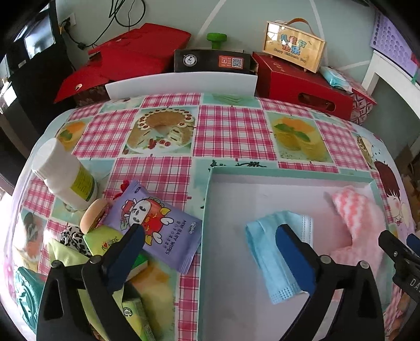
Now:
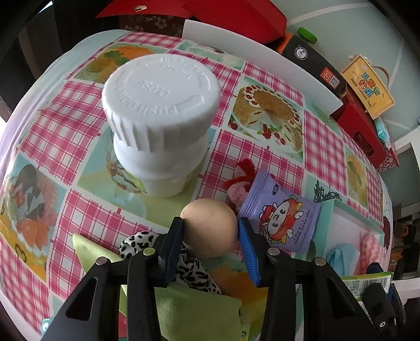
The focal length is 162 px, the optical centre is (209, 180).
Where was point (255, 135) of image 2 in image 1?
[141, 150]
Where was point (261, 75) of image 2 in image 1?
[157, 100]
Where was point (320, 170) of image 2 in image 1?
[218, 149]
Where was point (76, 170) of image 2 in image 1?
[50, 208]
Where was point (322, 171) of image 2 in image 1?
[223, 149]
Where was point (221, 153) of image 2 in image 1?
[116, 173]
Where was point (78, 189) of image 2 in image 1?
[51, 218]
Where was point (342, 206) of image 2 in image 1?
[243, 171]
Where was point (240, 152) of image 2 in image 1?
[129, 167]
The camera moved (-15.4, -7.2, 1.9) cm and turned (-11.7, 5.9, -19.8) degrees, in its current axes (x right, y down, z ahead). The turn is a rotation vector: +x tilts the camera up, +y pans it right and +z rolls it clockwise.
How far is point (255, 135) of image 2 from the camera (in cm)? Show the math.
In image 1: (141, 150)
Lens distortion: too large to triangulate
Depth ≈ 18.5 cm
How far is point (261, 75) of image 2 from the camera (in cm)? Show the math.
In image 1: (157, 100)
Lens distortion: too large to triangulate
Depth ≈ 22.5 cm
